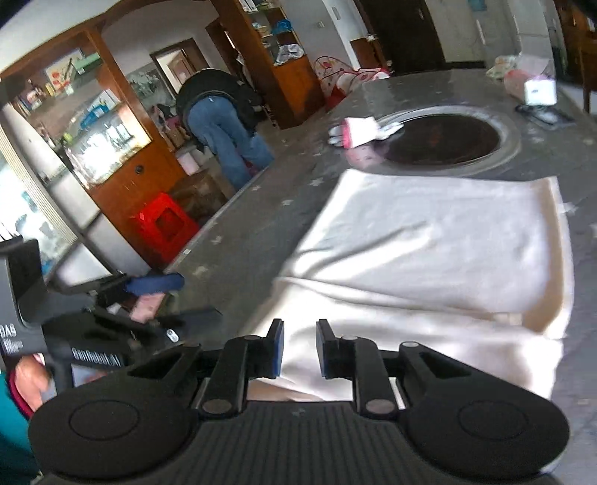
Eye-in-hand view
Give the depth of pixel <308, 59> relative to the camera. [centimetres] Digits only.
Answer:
308.5
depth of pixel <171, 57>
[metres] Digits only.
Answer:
3.335
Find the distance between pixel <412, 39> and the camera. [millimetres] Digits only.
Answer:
2872
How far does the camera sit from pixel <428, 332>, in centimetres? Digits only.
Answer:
18.2
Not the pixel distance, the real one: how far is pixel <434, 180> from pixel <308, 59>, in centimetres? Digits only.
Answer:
382.0
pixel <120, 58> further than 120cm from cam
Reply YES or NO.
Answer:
YES.
